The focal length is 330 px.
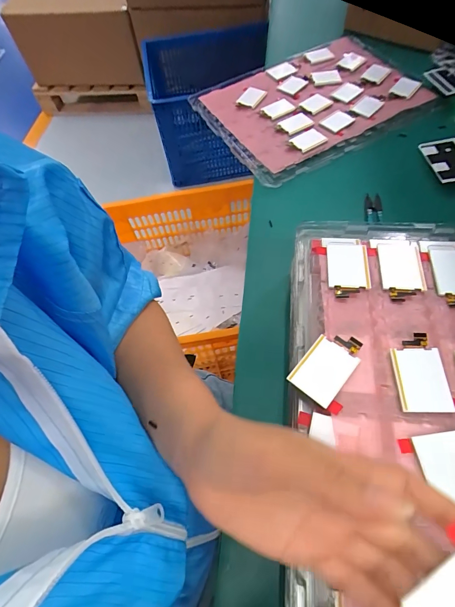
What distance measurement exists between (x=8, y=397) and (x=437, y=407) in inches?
10.44

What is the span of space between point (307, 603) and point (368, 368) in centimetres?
15.5

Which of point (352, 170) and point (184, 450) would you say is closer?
point (184, 450)

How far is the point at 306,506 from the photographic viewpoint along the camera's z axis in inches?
6.91

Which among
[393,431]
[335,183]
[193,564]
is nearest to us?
[393,431]

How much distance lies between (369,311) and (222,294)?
730 mm

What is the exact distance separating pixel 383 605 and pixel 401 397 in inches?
4.77

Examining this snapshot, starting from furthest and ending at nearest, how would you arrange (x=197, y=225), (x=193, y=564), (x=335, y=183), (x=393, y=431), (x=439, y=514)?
(x=197, y=225) > (x=335, y=183) > (x=193, y=564) > (x=393, y=431) > (x=439, y=514)

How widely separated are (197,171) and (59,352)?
1425 millimetres

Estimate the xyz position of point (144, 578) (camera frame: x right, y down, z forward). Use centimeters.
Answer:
(-4.9, 16.0, 19.0)

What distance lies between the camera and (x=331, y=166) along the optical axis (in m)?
0.483

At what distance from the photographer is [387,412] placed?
0.235 metres

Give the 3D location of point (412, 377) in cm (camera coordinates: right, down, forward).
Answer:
(13.6, 5.4, 24.0)

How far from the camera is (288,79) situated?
0.581 meters

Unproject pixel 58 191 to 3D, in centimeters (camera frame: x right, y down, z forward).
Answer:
(-10.6, -7.0, 20.4)

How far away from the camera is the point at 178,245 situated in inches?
41.31

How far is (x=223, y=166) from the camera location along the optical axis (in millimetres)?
1453

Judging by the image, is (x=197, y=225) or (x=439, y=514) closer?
(x=439, y=514)

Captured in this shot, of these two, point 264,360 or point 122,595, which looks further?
point 264,360

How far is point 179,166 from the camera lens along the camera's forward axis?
4.809 ft

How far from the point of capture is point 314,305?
0.971ft

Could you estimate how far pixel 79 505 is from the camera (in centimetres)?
18.7

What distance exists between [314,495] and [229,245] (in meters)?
0.970
